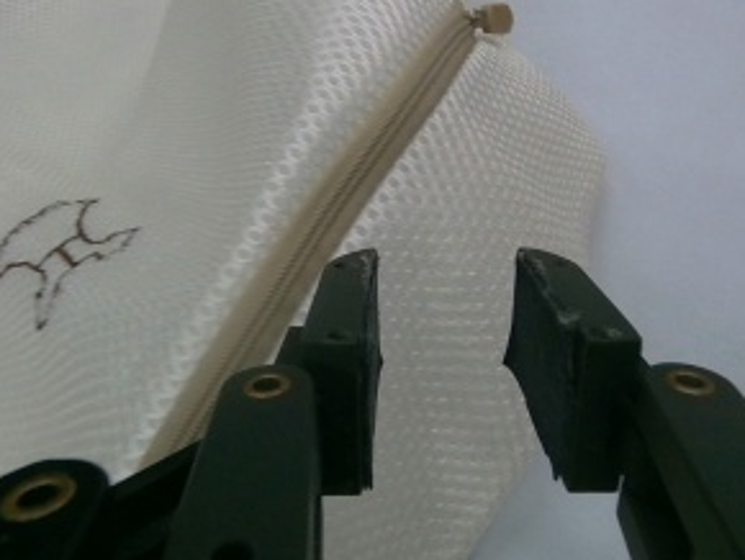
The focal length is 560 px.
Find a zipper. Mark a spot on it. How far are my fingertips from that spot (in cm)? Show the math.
Where the fingertips would meet: pixel (459, 312), depth ≈ 11.2 cm
Zipper: pixel (250, 332), depth ≈ 14.2 cm
Forward = object depth − fingertip depth = 14.2 − 11.2 = 3.0 cm
Right of the fingertips ≈ -5.1 cm
Down from the fingertips ≈ 0.7 cm
Distance = √(forward² + right² + down²) = √(3.0² + (-5.1)² + 0.7²) = 6.0 cm
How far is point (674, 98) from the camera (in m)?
0.239
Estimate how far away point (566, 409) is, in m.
0.079
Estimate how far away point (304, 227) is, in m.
0.147
